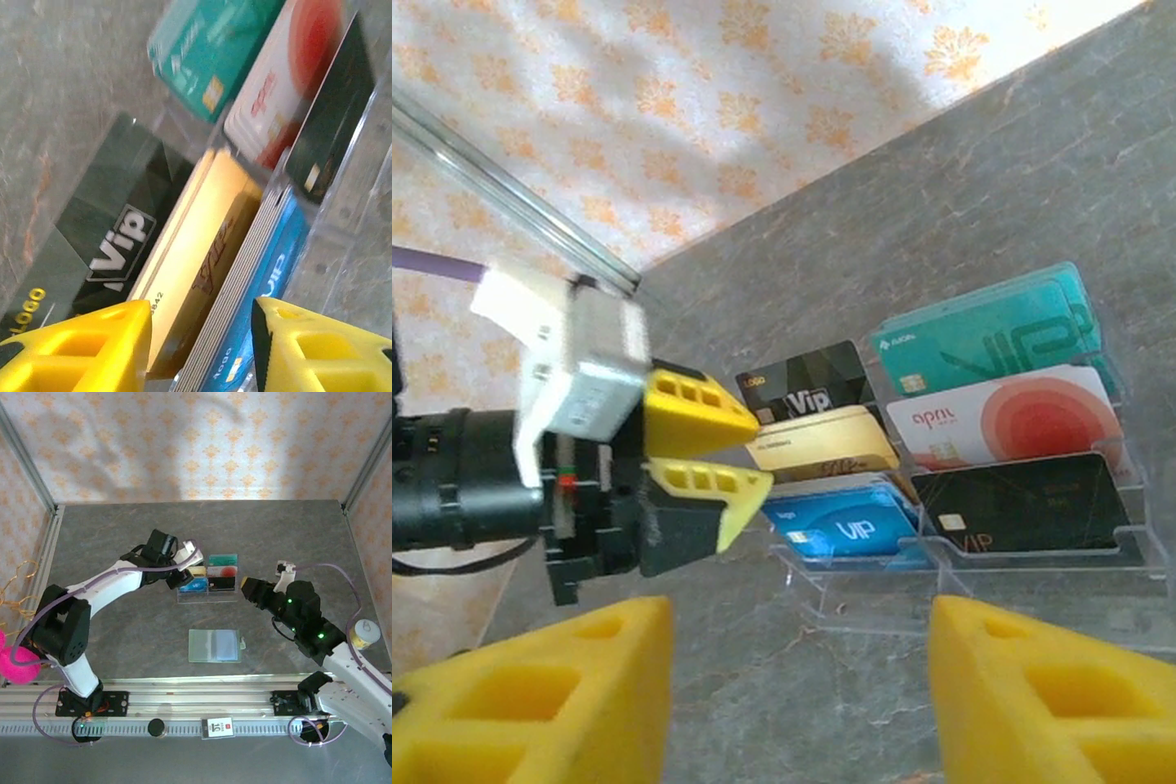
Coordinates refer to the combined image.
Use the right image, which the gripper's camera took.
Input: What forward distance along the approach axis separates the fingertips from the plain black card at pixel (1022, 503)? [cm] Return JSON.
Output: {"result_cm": 14.8}
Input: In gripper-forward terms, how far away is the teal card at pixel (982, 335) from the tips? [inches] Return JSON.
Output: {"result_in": 6.9}
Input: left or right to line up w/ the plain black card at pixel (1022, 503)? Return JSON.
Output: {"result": "right"}
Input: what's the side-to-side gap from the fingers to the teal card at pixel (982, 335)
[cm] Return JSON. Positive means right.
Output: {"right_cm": 7.4}
